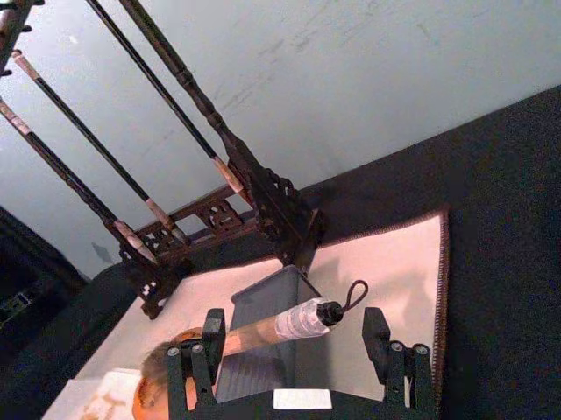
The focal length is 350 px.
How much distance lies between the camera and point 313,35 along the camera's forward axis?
38.6cm

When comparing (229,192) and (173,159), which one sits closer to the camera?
(229,192)

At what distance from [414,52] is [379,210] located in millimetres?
172

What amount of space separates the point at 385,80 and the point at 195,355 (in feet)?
1.17

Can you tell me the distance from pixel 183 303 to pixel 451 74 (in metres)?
0.42

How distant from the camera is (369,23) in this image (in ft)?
1.18

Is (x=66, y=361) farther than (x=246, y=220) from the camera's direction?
Yes

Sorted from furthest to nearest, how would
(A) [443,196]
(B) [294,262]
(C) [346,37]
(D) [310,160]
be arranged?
1. (D) [310,160]
2. (C) [346,37]
3. (B) [294,262]
4. (A) [443,196]

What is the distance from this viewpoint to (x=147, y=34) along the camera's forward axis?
10.79 inches

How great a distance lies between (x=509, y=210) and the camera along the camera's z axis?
24.5 centimetres

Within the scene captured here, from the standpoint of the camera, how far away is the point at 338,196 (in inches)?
16.67

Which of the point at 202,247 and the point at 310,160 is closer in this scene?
the point at 202,247

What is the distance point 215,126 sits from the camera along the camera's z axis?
0.30 m

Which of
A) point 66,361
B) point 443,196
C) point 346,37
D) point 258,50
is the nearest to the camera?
point 443,196

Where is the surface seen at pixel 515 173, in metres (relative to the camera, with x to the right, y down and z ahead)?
(0.186, -0.029, 0.268)

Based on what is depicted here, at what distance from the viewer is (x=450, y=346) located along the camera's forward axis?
0.20 meters

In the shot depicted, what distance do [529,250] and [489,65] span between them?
0.724 feet

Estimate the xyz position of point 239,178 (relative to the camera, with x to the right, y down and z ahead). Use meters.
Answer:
(-0.037, -0.031, 0.328)

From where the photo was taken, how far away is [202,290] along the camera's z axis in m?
0.46

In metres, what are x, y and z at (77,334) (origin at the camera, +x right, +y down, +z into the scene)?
(-0.374, 0.232, 0.637)

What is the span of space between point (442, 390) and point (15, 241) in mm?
1139

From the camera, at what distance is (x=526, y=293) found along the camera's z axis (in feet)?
0.63

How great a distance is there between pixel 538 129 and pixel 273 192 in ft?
0.77
